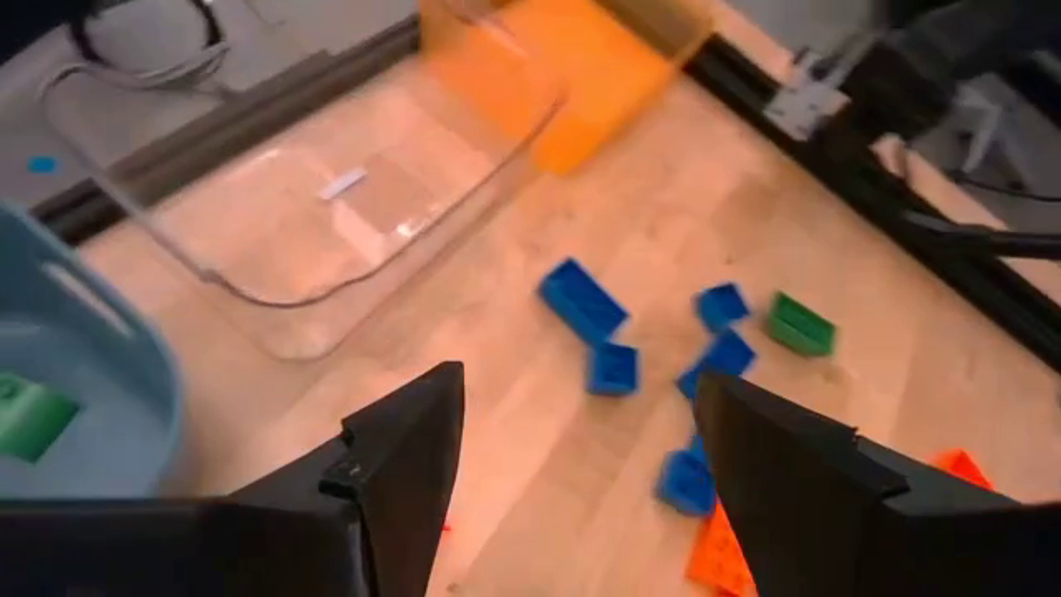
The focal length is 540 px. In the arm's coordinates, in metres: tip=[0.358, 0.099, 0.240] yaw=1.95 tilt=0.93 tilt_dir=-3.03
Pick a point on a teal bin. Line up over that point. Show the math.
Teal bin: at (90, 378)
Where the gripper would land: (414, 538)
Error right in the image ~ -0.183 m
Error up in the image ~ 0.070 m
Image right, in the arm's axes = (cos(yaw), sin(yaw)) = (cos(1.95), sin(1.95)) = (-0.370, 0.929)
Image up, in the arm's axes = (-sin(yaw), cos(yaw)) = (-0.929, -0.370)
Move = error right * image right + error up * image up = -0.183 * (-0.370, 0.929) + 0.070 * (-0.929, -0.370) = (0.003, -0.196) m
Target = tip + move = (0.358, 0.099) + (0.003, -0.196) = (0.361, -0.097) m
Length of the move = sqrt(0.003**2 + (-0.196)**2) = 0.196 m
Already lined up (within 0.02 m)? 0.196 >= 0.02, so no
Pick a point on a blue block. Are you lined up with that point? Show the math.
Blue block: at (581, 300)
Where the gripper would land: (414, 538)
Error right in the image ~ 0.098 m
Error up in the image ~ 0.162 m
Image right, in the arm's axes = (cos(yaw), sin(yaw)) = (cos(1.95), sin(1.95)) = (-0.370, 0.929)
Image up, in the arm's axes = (-sin(yaw), cos(yaw)) = (-0.929, -0.370)
Move = error right * image right + error up * image up = 0.098 * (-0.370, 0.929) + 0.162 * (-0.929, -0.370) = (-0.187, 0.031) m
Target = tip + move = (0.358, 0.099) + (-0.187, 0.031) = (0.171, 0.130) m
Length of the move = sqrt((-0.187)**2 + 0.031**2) = 0.190 m
Lined up (within 0.02 m)? 0.190 >= 0.02, so no
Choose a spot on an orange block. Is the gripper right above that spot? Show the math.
Orange block: at (717, 569)
Where the gripper would land: (414, 538)
Error right in the image ~ 0.189 m
Error up in the image ~ -0.013 m
Image right, in the arm's axes = (cos(yaw), sin(yaw)) = (cos(1.95), sin(1.95)) = (-0.370, 0.929)
Image up, in the arm's axes = (-sin(yaw), cos(yaw)) = (-0.929, -0.370)
Move = error right * image right + error up * image up = 0.189 * (-0.370, 0.929) + (-0.013) * (-0.929, -0.370) = (-0.058, 0.180) m
Target = tip + move = (0.358, 0.099) + (-0.058, 0.180) = (0.300, 0.279) m
Length of the move = sqrt((-0.058)**2 + 0.180**2) = 0.189 m
Lined up (within 0.02 m)? 0.189 >= 0.02, so no
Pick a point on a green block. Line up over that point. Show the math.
Green block: at (798, 325)
Where the gripper would land: (414, 538)
Error right in the image ~ 0.298 m
Error up in the image ~ 0.175 m
Image right, in the arm's axes = (cos(yaw), sin(yaw)) = (cos(1.95), sin(1.95)) = (-0.370, 0.929)
Image up, in the arm's axes = (-sin(yaw), cos(yaw)) = (-0.929, -0.370)
Move = error right * image right + error up * image up = 0.298 * (-0.370, 0.929) + 0.175 * (-0.929, -0.370) = (-0.273, 0.212) m
Target = tip + move = (0.358, 0.099) + (-0.273, 0.212) = (0.085, 0.311) m
Length of the move = sqrt((-0.273)**2 + 0.212**2) = 0.346 m
Already lined up (within 0.02 m)? 0.346 >= 0.02, so no
